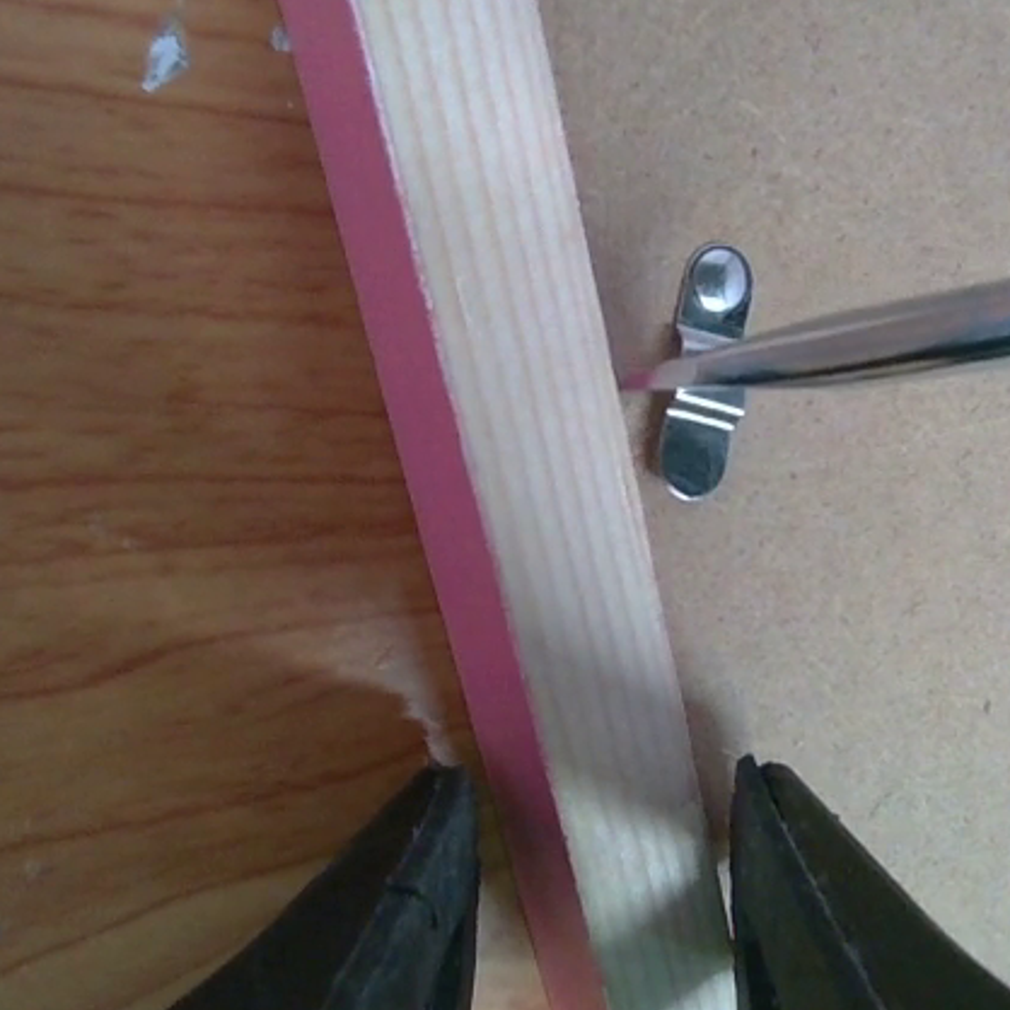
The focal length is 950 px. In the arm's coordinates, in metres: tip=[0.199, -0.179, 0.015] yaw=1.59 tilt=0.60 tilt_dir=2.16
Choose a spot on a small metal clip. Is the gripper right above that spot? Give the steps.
Small metal clip: at (701, 416)
Where the gripper would land: (602, 825)
Error right in the image ≈ 0.008 m
Error up in the image ≈ 0.041 m
Image right, in the arm's axes = (cos(yaw), sin(yaw)) = (cos(1.59), sin(1.59)) = (-0.019, 1.000)
Image up, in the arm's axes = (-sin(yaw), cos(yaw)) = (-1.000, -0.019)
Move = error right * image right + error up * image up = 0.008 * (-0.019, 1.000) + 0.041 * (-1.000, -0.019) = (-0.041, 0.007) m
Target = tip + move = (0.199, -0.179) + (-0.041, 0.007) = (0.158, -0.172) m
Length of the move = sqrt((-0.041)^2 + 0.007^2) = 0.042 m
Lined up (within 0.02 m)? 0.042 >= 0.02, so no
